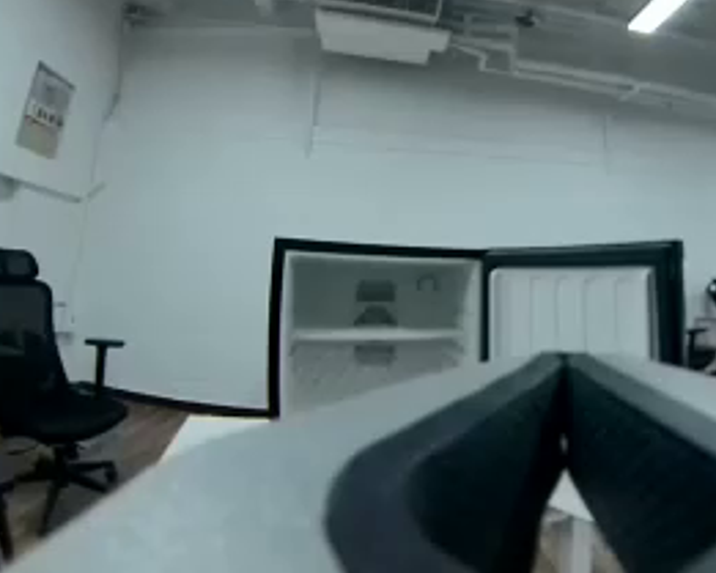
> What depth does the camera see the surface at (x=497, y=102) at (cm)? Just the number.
321.2
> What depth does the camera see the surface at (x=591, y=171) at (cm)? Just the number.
317.5
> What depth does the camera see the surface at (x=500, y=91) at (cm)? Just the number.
319.6
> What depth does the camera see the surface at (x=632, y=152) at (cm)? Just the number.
311.0
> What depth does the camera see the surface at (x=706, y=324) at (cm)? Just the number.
290.5
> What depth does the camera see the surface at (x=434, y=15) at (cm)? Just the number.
250.0
